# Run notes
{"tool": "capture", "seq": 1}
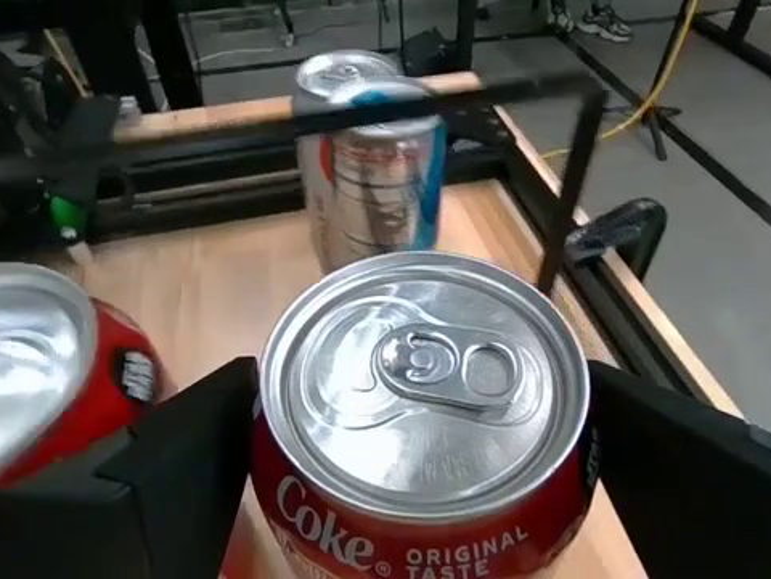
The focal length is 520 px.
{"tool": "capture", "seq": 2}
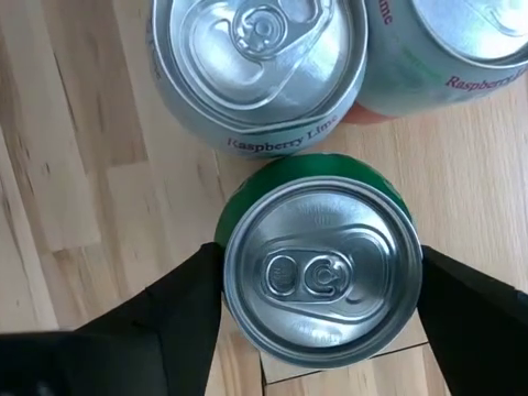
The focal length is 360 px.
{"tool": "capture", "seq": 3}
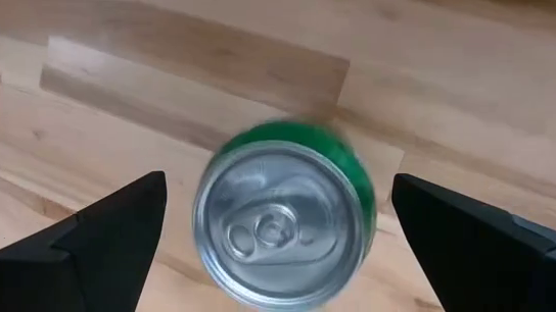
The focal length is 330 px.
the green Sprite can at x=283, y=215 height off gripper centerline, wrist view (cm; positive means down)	0.8
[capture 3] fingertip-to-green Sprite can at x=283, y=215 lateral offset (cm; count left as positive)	0.2
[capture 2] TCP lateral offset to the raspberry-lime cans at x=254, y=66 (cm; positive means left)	2.0
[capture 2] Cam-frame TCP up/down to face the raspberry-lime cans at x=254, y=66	up
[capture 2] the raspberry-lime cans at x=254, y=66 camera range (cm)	9.1
